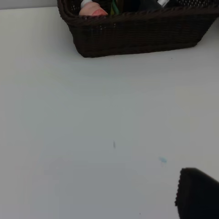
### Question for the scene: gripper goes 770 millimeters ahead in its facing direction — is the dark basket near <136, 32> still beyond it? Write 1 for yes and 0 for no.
0

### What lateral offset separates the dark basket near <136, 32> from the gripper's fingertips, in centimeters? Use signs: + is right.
10.0

